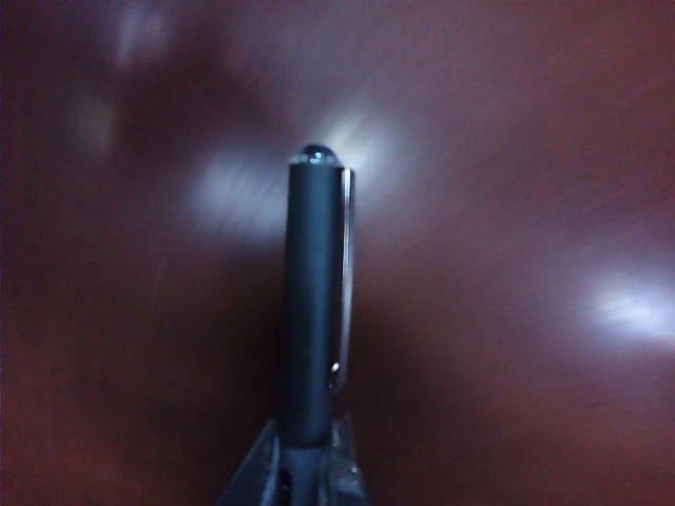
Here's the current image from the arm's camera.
the spot at (528, 119) distance to camera (inches) = 5
depth at the spot at (466, 358) (inches) = 5
est. distance the spot at (151, 444) to the spot at (528, 119) (inches) = 5
camera depth of the spot at (354, 342) (inches) = 5
the spot at (34, 108) distance from viewpoint (inches) = 5
Distance (the spot at (320, 37), the spot at (354, 342)) (inches) = 3
